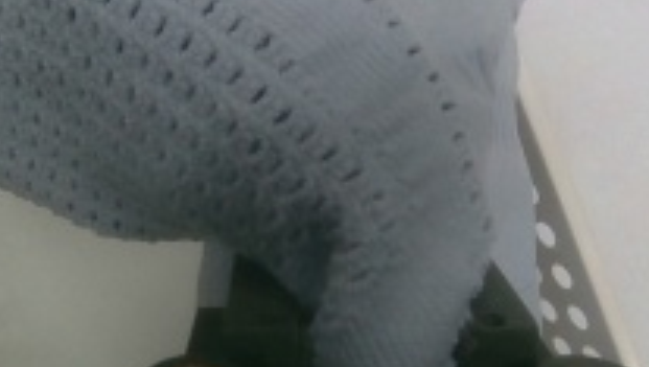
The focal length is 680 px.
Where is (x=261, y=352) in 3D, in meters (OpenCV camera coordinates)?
(-0.007, 0.020, 0.077)

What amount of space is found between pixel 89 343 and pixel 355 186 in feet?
0.647

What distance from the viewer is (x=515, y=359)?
7.9 centimetres

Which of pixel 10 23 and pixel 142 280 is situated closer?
pixel 10 23

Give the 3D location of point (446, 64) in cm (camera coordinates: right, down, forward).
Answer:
(1.5, -1.5, 8.8)

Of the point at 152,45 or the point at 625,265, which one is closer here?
the point at 152,45

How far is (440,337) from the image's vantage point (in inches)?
3.24

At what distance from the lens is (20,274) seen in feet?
0.782

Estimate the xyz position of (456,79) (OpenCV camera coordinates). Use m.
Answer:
(0.016, -0.013, 0.088)

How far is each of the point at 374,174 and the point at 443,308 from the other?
1.9 cm

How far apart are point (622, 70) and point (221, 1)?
0.274 meters

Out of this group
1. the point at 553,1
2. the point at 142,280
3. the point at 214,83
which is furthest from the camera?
the point at 553,1

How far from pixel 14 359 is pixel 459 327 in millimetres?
207

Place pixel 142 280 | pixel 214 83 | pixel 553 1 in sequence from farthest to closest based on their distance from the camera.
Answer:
pixel 553 1 → pixel 142 280 → pixel 214 83

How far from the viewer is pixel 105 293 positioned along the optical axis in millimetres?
246

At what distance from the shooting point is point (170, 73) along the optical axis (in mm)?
78

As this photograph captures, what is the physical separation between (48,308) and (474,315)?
20.0 centimetres

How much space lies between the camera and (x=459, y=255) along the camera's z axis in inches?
3.36

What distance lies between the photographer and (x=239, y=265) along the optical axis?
9.0cm

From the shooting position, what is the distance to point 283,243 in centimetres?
8.6

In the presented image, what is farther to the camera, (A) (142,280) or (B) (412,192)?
(A) (142,280)

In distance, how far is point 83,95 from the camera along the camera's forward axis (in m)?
0.082

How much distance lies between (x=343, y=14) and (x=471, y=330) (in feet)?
0.134
